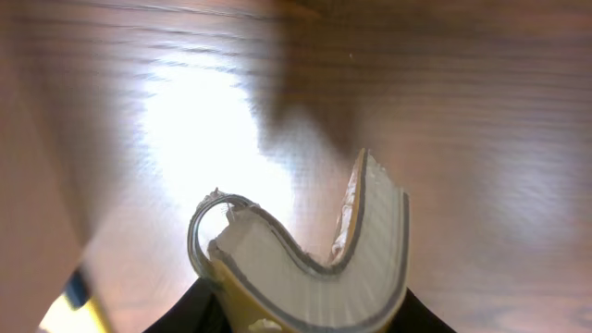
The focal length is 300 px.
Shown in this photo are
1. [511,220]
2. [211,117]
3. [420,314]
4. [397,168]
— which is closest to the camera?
[420,314]

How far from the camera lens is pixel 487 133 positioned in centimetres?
12.8

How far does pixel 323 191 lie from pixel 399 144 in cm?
4.0

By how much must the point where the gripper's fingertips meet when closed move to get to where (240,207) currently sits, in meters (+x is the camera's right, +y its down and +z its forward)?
(-0.025, -0.014, 0.052)

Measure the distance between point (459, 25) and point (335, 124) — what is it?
5.4cm

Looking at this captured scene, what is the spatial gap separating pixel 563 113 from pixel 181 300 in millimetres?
157

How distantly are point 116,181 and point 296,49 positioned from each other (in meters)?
0.098

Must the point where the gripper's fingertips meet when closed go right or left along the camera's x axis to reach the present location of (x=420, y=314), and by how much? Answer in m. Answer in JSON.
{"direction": "right", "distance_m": 0.026}

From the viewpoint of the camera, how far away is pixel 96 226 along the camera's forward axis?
149 mm

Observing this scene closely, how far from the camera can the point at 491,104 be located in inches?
4.69

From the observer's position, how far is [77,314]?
194mm

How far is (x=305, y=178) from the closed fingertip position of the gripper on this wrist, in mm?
52

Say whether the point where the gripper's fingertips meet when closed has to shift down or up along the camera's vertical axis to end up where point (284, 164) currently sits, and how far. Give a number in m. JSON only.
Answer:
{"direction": "up", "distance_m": 0.035}

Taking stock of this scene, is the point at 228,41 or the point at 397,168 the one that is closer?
the point at 228,41

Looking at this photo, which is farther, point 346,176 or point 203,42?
point 346,176

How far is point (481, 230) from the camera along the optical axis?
167mm

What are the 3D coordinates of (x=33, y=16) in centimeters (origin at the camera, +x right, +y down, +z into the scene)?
(-8.1, -4.6, 9.2)

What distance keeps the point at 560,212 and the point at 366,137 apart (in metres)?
0.126

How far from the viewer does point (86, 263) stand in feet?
0.545

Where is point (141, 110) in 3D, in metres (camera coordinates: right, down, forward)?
(-0.058, -0.021, 0.113)

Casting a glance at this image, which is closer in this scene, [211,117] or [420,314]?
[420,314]

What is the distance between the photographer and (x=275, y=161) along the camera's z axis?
131mm

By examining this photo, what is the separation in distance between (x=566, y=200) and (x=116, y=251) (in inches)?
9.50

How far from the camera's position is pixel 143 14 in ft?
0.307

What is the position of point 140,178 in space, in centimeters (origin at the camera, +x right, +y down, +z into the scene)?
(-6.8, 0.6, 13.2)

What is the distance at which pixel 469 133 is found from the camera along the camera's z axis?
127mm

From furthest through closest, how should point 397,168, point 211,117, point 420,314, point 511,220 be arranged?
point 511,220
point 397,168
point 211,117
point 420,314
